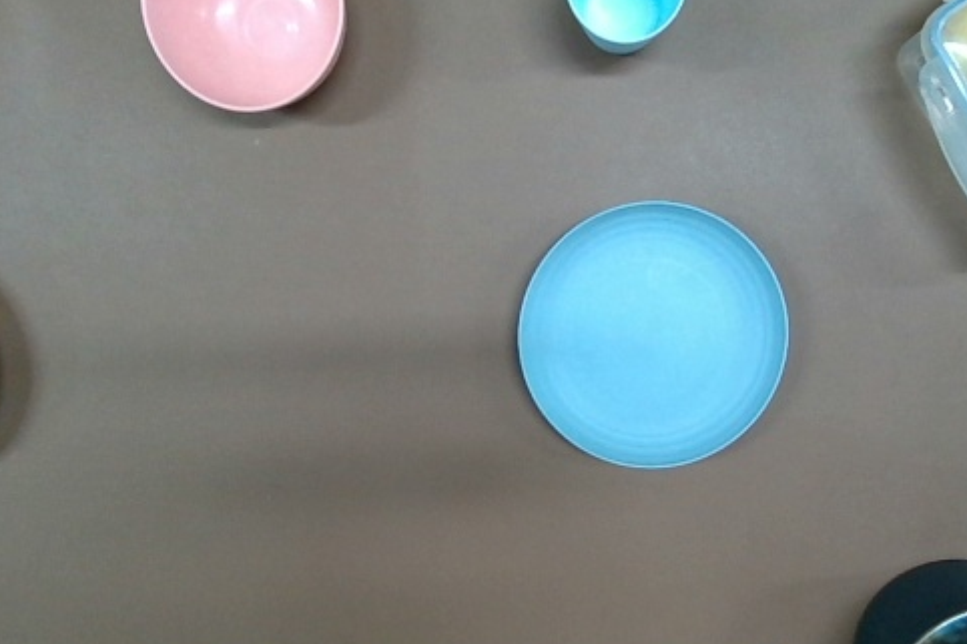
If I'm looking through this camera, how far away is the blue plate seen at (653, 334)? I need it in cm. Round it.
About 59cm from the camera.
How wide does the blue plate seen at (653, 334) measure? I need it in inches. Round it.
It measures about 8in.
